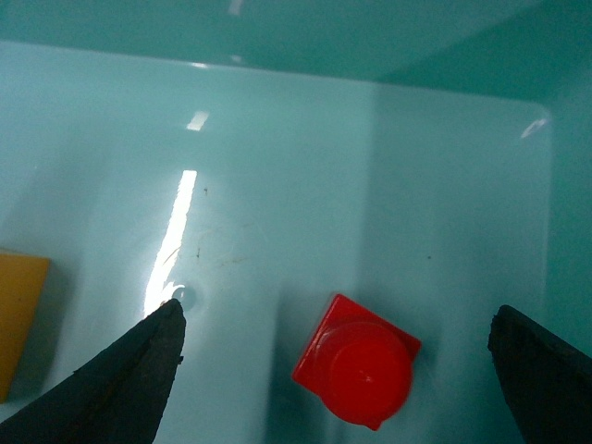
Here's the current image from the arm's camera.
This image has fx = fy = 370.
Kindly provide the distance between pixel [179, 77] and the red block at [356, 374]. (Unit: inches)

5.9 inches.

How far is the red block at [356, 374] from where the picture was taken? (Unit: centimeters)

10.0 centimeters.

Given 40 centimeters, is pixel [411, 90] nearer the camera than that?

Yep.

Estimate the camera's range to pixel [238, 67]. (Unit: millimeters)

170 millimeters.

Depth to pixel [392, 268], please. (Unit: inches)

6.3 inches.

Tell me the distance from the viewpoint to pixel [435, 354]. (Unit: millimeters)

153 millimeters.

